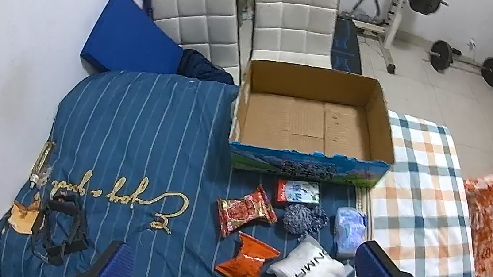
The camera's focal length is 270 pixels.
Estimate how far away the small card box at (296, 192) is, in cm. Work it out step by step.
True span ≈ 9.0 cm
Edges: (276, 192), (319, 192)
Span in the image = 319 - 276 = 43 px
Depth = focal length × true span / span in the image = 270 × 9.0 / 43 = 56.5 cm
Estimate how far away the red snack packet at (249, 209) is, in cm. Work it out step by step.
True span ≈ 10.8 cm
Edges: (218, 218), (270, 203)
Span in the image = √((270 - 218)² + (218 - 203)²) = 54 px
Depth = focal length × true span / span in the image = 270 × 10.8 / 54 = 54.0 cm
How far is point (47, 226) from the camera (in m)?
0.51
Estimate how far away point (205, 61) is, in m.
1.14
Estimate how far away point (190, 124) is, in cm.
65.9
